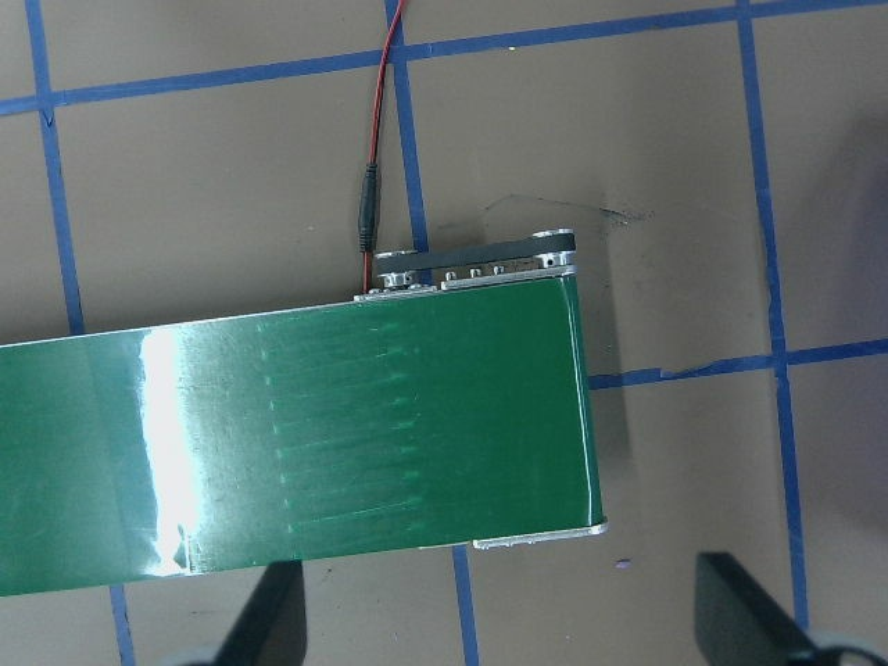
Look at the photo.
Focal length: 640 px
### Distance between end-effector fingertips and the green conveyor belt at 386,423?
230 mm.

